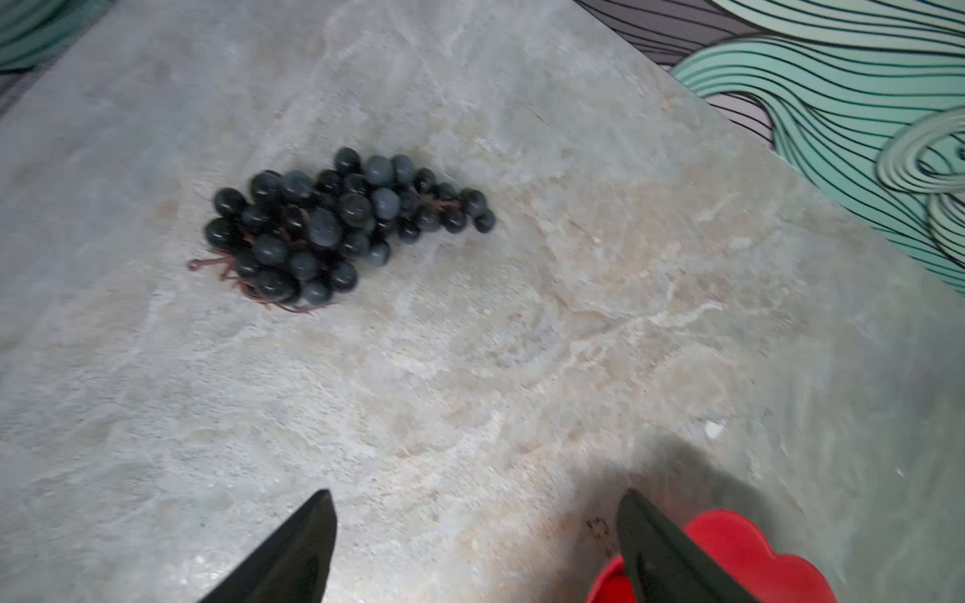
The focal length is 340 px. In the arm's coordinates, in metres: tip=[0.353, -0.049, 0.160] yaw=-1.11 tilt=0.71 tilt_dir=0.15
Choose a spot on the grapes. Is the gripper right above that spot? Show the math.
Grapes: pixel (334, 223)
Going straight down, the gripper lands at: (415, 433)
Error right in the image ≈ -0.054 m
Error up in the image ≈ 0.112 m
Image right, in the arm's axes = (cos(yaw), sin(yaw)) = (cos(-1.11), sin(-1.11)) = (0.445, -0.896)
Image up, in the arm's axes = (-sin(yaw), cos(yaw)) = (0.896, 0.445)
Move = error right · image right + error up · image up = -0.054 · (0.445, -0.896) + 0.112 · (0.896, 0.445) = (0.076, 0.098) m
Target = tip + move = (0.353, -0.049) + (0.076, 0.098) = (0.429, 0.049) m
Length of the move = √(0.076² + 0.098²) = 0.124 m
Lined up (within 0.02 m)? 0.124 ≥ 0.02, so no
